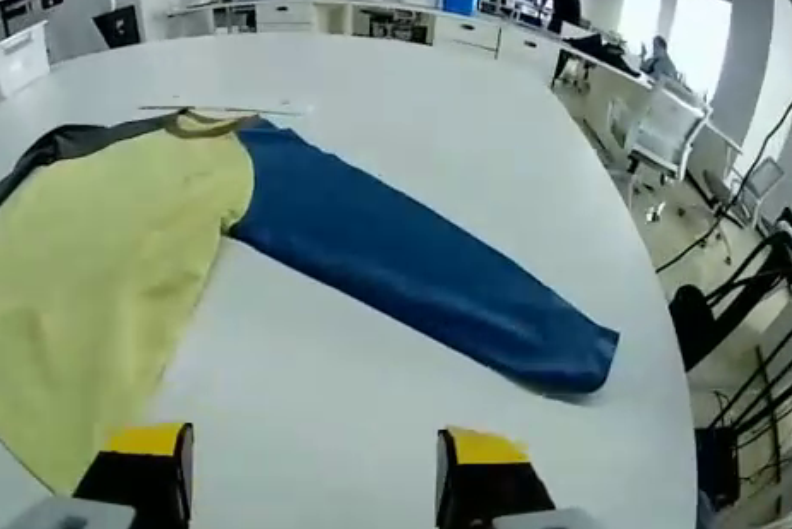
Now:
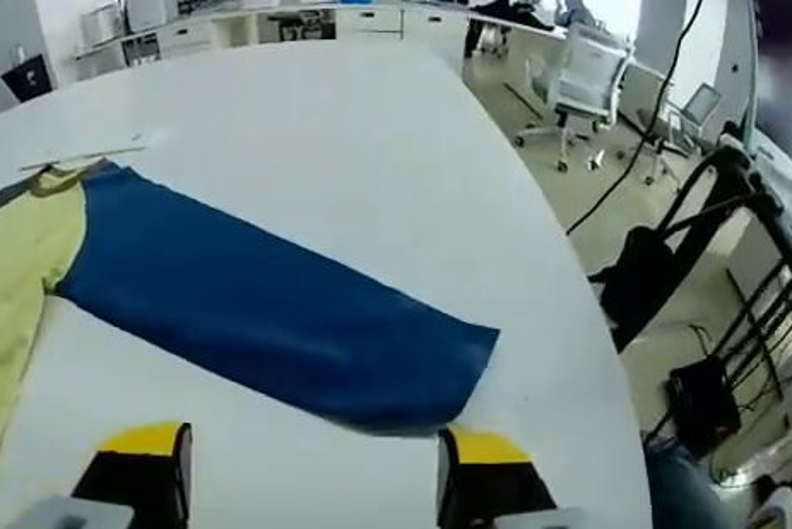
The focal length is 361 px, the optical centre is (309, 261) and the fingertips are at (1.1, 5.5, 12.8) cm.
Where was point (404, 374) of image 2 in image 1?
[560, 353]
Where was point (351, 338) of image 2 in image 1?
[521, 319]
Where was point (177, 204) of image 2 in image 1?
[349, 173]
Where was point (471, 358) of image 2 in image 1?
[602, 350]
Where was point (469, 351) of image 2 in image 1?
[600, 344]
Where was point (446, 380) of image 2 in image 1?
[588, 363]
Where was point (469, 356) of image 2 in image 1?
[601, 348]
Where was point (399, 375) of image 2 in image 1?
[557, 354]
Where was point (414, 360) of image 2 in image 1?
[566, 344]
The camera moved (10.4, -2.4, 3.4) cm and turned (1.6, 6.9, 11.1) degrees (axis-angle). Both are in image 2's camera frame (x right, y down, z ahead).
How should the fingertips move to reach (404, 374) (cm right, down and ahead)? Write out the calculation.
Same point in image 1: (560, 353)
Lens distortion: too large to triangulate
Depth by eye: about 17.8 cm
Right of the camera: about 5.0 cm
Down from the camera: about 5.9 cm
From the fingertips = (right, down, depth) - fingertips = (5.0, 5.9, 17.8) - (1.1, 5.5, 12.8) = (3.9, 0.4, 5.0) cm
Is that point where the fingertips would close? no
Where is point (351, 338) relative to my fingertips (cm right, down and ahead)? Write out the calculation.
Same point in image 1: (521, 319)
Lens distortion: too large to triangulate
Depth by eye: about 20.1 cm
Right of the camera = (x - centre x) * depth / focal length = (351 - 309) * 20.1 / 361 = 2.3 cm
Down from the camera = (y - centre y) * depth / focal length = (338 - 261) * 20.1 / 361 = 4.3 cm
From the fingertips = (right, down, depth) - fingertips = (2.3, 4.3, 20.1) - (1.1, 5.5, 12.8) = (1.2, -1.2, 7.3) cm
Is that point where the fingertips would close? no
